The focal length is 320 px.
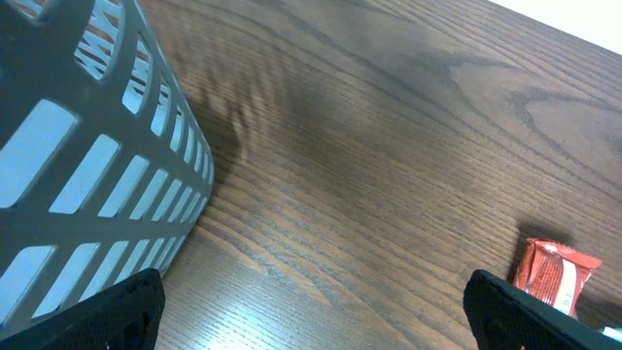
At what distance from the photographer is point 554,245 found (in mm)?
257

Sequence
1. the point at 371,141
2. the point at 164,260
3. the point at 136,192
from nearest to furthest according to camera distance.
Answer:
the point at 136,192, the point at 164,260, the point at 371,141

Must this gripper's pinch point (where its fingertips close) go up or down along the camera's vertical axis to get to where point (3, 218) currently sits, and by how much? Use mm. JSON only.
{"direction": "up", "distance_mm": 23}

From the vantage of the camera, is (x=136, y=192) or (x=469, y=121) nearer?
(x=136, y=192)

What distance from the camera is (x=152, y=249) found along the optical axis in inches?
7.49

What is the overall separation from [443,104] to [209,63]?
0.750 feet

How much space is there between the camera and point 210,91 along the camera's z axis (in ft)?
0.961

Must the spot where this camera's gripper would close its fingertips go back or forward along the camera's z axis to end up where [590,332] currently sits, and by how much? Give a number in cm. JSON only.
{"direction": "back", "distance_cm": 3.5}

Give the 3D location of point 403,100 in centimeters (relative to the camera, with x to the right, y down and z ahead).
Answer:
(8.8, -7.3, 30.4)

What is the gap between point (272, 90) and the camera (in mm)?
297

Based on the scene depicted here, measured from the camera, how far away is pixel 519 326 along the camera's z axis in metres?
0.072

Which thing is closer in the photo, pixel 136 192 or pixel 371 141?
pixel 136 192

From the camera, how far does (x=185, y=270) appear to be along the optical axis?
0.261 metres

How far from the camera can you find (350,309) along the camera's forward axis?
0.862 feet

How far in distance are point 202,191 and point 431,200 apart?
0.196 meters

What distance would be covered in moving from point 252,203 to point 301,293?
86 mm

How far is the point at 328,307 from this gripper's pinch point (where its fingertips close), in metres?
0.184

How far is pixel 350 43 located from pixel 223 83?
0.131 m

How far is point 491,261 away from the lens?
0.277 m

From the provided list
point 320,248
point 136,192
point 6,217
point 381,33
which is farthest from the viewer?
point 381,33

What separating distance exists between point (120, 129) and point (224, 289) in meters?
0.184

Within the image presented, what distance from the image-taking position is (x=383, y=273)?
270 mm

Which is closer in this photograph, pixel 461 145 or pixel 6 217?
pixel 6 217

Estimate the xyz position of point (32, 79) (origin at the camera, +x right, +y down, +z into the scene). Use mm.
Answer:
(-66, -23, 74)

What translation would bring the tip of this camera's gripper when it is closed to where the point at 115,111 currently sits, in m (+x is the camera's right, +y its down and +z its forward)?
(-0.066, -0.056, 0.012)

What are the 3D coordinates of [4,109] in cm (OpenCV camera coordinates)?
(-6.9, -1.5, 7.0)

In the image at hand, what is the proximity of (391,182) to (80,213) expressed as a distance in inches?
9.21
